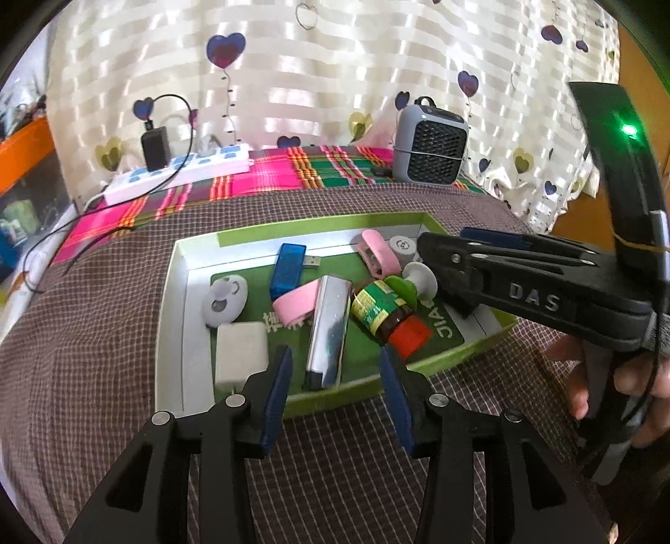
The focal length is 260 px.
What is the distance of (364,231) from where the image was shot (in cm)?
23.8

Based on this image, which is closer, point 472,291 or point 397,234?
point 472,291

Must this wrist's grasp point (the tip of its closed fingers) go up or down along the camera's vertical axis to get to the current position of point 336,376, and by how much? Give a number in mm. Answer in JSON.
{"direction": "down", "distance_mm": 20}

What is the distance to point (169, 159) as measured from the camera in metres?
0.321

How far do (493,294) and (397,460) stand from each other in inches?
4.38

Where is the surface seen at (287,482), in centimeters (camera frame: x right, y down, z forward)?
(-2.6, 11.1, 11.1)

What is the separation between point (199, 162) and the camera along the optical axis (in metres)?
0.322

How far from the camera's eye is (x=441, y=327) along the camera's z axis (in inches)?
7.50

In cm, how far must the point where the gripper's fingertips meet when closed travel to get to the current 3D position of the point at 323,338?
2.3

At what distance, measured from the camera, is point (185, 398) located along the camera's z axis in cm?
13.1

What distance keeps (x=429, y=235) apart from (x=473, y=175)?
1.817 ft

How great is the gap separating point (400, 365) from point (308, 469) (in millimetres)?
87

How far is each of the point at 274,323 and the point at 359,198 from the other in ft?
0.683

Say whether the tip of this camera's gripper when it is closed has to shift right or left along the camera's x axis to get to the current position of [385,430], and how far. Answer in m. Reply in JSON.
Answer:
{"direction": "right", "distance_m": 0.031}

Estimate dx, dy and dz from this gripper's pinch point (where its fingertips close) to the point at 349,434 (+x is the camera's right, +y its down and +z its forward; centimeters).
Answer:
(1.0, 5.4, 0.4)

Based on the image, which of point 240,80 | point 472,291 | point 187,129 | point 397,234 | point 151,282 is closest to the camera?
point 472,291

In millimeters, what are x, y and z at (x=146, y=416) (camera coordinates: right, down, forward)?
(-122, 86, 118)

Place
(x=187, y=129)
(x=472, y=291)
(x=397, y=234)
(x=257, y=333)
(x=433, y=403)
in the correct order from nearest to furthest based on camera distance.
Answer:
1. (x=433, y=403)
2. (x=472, y=291)
3. (x=257, y=333)
4. (x=397, y=234)
5. (x=187, y=129)

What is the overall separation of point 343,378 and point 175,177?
36.4 cm

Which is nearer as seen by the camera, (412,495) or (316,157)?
(412,495)

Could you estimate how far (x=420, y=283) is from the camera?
0.617 ft

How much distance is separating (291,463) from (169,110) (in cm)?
52.0

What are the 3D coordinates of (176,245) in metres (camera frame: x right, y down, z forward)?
(-0.128, -0.032, 0.179)

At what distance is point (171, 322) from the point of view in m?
0.148

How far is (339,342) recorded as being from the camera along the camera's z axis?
0.153 metres

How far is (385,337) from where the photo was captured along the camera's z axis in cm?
16.0
